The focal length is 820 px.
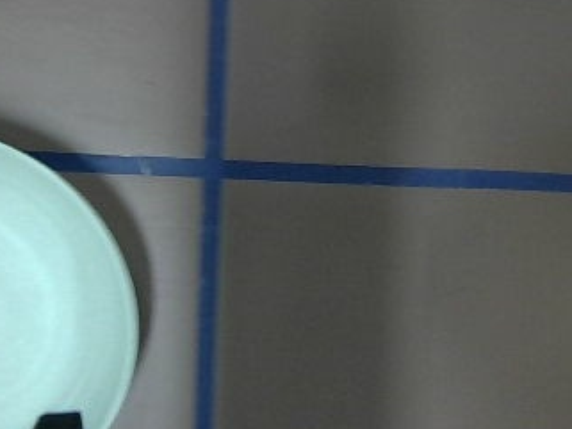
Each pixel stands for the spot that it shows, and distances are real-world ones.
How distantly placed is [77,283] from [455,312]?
0.686 ft

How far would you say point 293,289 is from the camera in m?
0.462

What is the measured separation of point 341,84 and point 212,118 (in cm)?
7.1

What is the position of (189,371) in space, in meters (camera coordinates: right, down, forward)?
(-0.053, 0.086, 0.467)

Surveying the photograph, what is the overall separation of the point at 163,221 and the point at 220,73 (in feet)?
0.281

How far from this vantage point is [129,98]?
43.2 centimetres

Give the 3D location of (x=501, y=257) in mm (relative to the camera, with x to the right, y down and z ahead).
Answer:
(119, 23, 462)

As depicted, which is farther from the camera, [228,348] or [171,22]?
[228,348]

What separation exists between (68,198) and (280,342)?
141mm

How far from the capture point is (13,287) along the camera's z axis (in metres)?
0.454

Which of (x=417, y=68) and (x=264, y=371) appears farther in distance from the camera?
(x=264, y=371)

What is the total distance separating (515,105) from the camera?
1.449ft

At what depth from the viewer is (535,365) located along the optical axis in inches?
18.86

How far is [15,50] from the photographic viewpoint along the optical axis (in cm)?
42.5

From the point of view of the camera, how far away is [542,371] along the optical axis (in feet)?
1.575

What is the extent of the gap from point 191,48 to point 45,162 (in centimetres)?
10.0

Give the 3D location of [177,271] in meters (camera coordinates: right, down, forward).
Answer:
(-0.059, 0.031, 0.453)

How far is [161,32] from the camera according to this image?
425mm

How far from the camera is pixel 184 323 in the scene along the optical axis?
0.460m

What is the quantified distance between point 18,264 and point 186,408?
123mm
